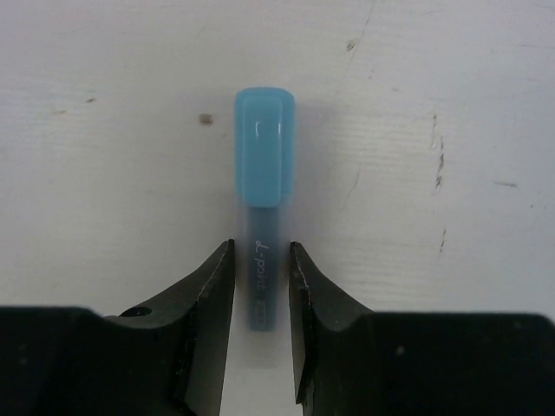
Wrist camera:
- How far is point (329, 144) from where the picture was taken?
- 15.5 cm
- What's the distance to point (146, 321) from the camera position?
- 6.4 cm
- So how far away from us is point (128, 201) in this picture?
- 16.4 cm
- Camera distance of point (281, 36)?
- 14.8 cm
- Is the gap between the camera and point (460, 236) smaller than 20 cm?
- yes
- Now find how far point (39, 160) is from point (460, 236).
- 20.5 cm
